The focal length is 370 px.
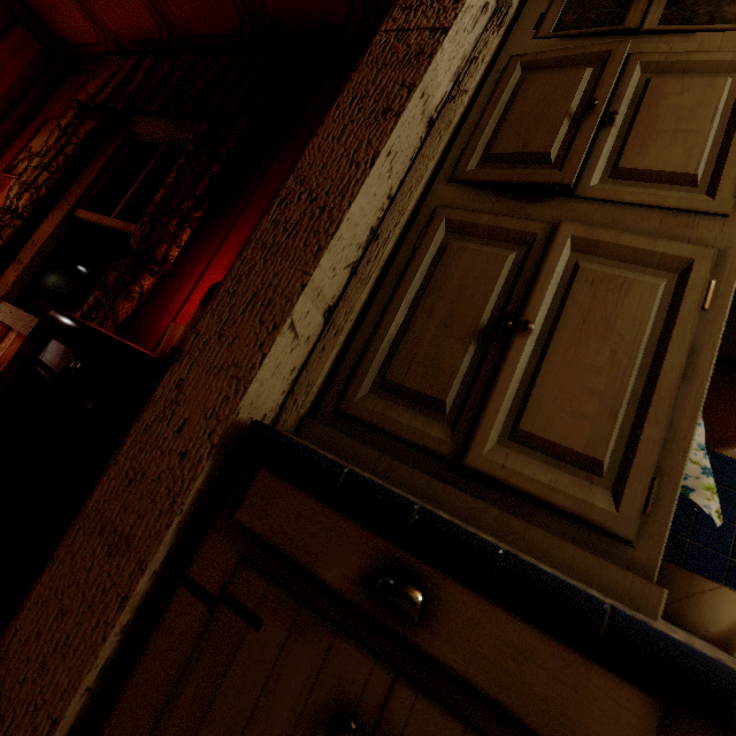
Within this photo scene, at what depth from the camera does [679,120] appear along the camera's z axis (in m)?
0.85

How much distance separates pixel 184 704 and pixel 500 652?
49 cm

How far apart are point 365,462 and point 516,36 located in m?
1.33

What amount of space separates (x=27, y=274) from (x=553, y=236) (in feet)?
10.2

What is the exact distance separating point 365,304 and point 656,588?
0.77 m

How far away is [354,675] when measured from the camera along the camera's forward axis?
520 millimetres

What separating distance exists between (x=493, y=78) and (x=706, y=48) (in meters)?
0.50

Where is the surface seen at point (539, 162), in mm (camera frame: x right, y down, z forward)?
(424, -506, 907)

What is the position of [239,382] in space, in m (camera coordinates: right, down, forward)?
(-0.26, 0.03, 0.74)

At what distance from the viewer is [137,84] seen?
2.38 metres

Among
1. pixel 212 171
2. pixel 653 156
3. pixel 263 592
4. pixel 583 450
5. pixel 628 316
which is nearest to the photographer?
pixel 263 592

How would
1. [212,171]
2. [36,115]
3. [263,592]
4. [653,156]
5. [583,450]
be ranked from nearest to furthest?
[263,592]
[583,450]
[653,156]
[212,171]
[36,115]

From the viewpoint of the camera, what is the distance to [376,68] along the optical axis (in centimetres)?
97

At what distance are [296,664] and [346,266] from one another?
77cm

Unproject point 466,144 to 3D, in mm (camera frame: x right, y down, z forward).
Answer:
(273, -621, 1021)

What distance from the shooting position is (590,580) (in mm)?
593

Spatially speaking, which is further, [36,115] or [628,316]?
[36,115]

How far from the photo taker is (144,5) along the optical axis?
2568mm

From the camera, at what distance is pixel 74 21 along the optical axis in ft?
9.90

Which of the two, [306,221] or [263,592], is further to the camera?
[306,221]

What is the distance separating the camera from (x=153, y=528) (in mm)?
677

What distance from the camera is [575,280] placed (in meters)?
0.77

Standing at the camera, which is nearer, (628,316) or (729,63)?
(628,316)
